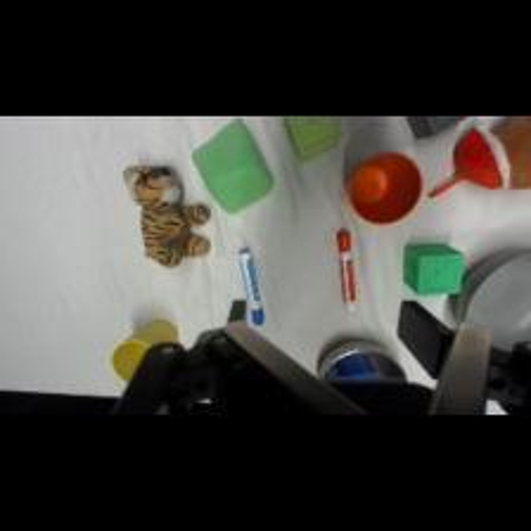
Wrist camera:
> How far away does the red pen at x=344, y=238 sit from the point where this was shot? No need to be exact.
41 cm
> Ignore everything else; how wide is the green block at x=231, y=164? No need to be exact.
8 cm
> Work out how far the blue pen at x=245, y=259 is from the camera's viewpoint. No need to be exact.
42 cm
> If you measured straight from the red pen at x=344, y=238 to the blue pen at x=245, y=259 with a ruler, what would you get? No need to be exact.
15 cm
